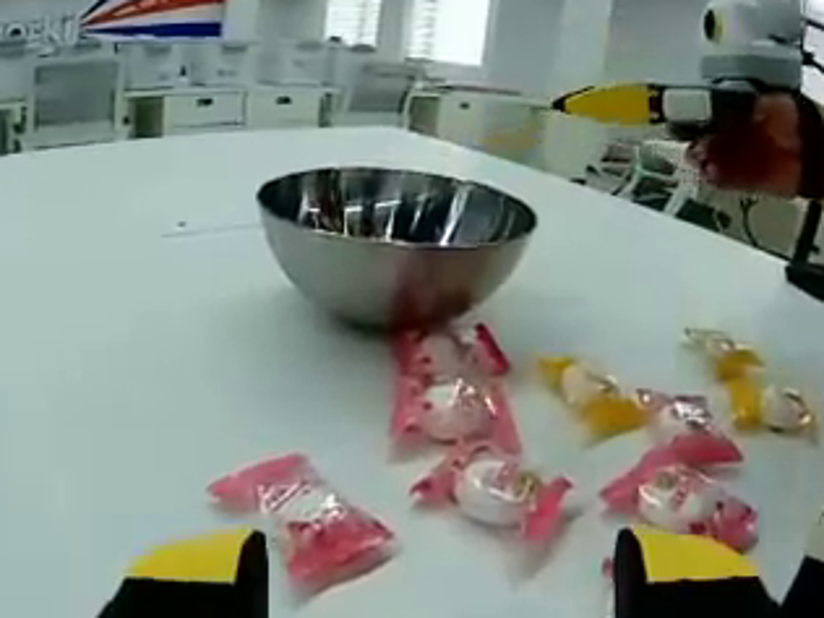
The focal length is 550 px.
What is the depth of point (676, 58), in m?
4.485
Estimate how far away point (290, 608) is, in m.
0.176
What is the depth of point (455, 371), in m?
0.332
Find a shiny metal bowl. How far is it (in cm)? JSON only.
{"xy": [392, 249], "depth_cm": 30.2}
